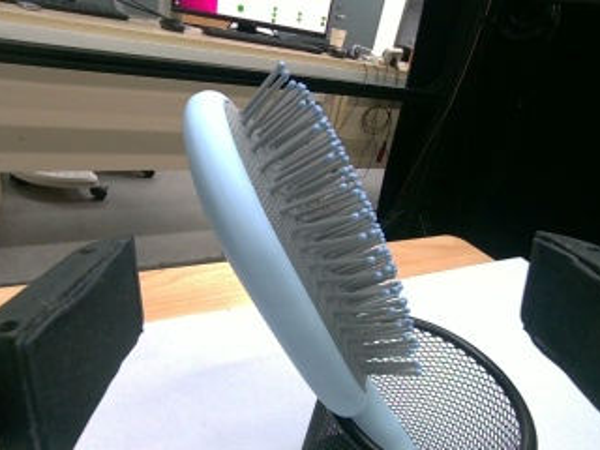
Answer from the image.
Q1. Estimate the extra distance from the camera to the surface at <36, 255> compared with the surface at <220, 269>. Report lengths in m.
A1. Measured from the camera, the surface at <36, 255> sits behind the surface at <220, 269> by 0.908 metres.

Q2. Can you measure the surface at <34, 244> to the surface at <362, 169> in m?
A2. Straight-line distance, the surface at <34, 244> to the surface at <362, 169>: 1.273 metres.

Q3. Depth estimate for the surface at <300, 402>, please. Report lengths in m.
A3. From the viewpoint of this photo, the surface at <300, 402> is 0.268 metres away.

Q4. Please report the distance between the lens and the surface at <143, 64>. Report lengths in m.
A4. Judging by eye, the surface at <143, 64> is 0.862 metres from the camera.

